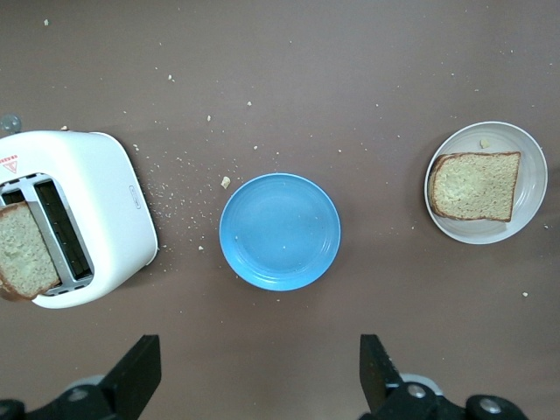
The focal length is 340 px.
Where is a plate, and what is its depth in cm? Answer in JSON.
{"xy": [531, 157], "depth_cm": 53.5}
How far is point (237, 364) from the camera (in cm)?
62.1
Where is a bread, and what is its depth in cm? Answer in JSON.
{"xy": [474, 185], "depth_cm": 53.6}
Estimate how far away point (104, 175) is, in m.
0.454
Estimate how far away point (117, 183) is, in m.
0.481
